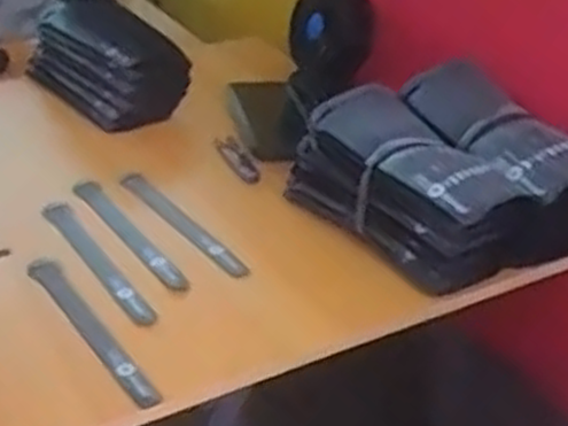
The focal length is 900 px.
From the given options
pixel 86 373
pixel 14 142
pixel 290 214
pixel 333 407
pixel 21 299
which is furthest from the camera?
pixel 333 407

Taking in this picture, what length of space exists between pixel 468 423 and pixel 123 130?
26.59 inches

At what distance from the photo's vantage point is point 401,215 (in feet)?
2.537

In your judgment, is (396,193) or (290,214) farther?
(290,214)

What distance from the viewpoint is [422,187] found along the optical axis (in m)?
0.746

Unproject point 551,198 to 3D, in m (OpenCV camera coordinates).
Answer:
(0.220, -0.012, 0.756)

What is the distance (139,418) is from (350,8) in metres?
0.599

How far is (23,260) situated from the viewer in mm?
792

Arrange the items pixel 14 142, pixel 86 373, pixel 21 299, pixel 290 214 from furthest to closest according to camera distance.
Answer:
pixel 14 142 > pixel 290 214 > pixel 21 299 > pixel 86 373

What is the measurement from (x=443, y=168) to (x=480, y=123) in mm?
101

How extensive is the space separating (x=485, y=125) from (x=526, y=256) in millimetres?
132

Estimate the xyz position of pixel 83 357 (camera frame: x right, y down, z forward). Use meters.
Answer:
(-0.157, 0.113, 0.695)

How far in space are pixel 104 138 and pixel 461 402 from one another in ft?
2.170

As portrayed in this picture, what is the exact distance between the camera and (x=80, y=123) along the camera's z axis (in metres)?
1.051

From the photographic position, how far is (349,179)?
82.8cm

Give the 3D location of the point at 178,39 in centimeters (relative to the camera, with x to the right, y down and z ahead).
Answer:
(-22.2, -36.4, 186.9)

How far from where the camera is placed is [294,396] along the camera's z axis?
4.329 ft

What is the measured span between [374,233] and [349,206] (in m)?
0.043

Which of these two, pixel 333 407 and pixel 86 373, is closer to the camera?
pixel 86 373

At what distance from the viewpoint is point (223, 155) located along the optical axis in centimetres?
98.3

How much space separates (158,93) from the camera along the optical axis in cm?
102.6

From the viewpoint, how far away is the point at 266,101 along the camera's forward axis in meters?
1.153

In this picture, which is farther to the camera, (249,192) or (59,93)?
(59,93)
